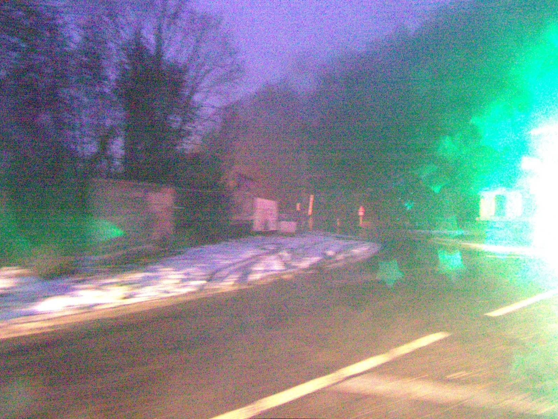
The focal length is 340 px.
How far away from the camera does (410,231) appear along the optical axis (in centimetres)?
2945

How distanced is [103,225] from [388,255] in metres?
9.08

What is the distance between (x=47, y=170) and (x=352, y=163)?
44.2 metres

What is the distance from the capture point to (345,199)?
54.9 metres

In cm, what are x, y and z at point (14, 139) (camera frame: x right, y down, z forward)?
(-766, -194, 1018)

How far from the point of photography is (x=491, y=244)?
1629 centimetres

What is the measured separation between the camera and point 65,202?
12817 mm

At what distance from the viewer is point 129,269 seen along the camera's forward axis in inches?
267

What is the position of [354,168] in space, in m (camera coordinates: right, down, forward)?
(10.69, -5.51, 48.09)

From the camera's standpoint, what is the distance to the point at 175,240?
36.4 ft

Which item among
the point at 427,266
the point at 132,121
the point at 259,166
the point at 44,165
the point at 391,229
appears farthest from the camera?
the point at 391,229

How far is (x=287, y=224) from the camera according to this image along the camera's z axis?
20.6 metres

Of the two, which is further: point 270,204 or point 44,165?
point 270,204

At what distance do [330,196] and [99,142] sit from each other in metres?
49.1

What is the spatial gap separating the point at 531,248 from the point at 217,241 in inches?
546

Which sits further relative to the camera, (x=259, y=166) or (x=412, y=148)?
(x=412, y=148)

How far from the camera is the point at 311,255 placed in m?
10.3

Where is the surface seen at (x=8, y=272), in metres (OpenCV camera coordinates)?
(-5.47, 1.22, 7.09)

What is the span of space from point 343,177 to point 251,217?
3564 cm

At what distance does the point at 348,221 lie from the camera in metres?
48.9

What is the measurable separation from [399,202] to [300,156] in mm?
30738

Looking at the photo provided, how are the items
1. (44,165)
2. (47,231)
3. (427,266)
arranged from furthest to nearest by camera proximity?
(44,165) > (427,266) > (47,231)

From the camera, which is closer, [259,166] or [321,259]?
[321,259]
